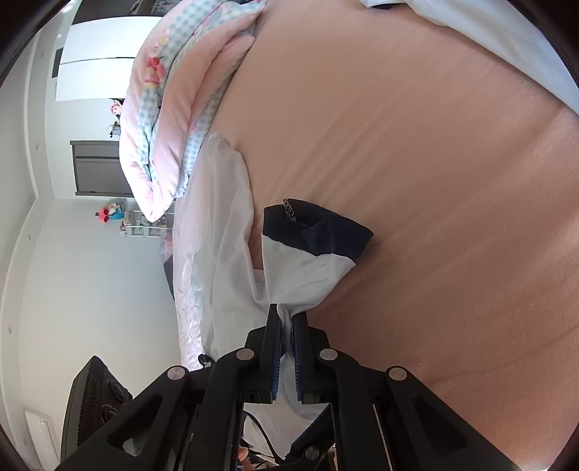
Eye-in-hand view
From the lens, the spot at (419, 271) is about 94 millimetres away.
From the lens, the spot at (178, 99) is about 478 millimetres away.
From the lens, the spot at (232, 269) is about 226 millimetres away.
From the lens, the spot at (239, 318) is about 205 millimetres away.
From the lens, the spot at (150, 130) is about 595 millimetres away.
From the lens, the spot at (264, 139) is about 257 millimetres away.
The spot at (342, 171) sits 142 millimetres from the camera.
The direct distance between the spot at (232, 269) and the spot at (264, 139) works out to 166 millimetres.
